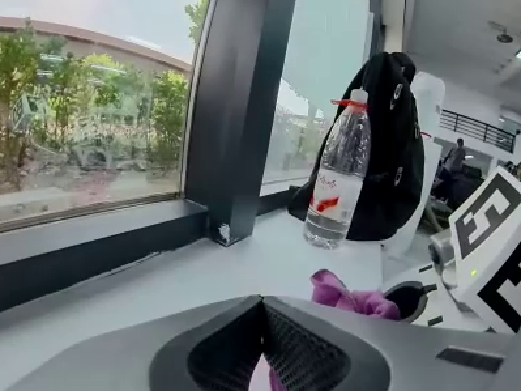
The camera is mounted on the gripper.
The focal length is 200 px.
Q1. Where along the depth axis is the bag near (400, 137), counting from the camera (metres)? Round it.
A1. 0.36 m

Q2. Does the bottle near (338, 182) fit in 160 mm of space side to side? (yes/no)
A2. yes

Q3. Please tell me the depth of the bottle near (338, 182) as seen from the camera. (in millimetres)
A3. 342 mm

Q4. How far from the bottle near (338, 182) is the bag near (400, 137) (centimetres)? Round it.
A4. 19 cm

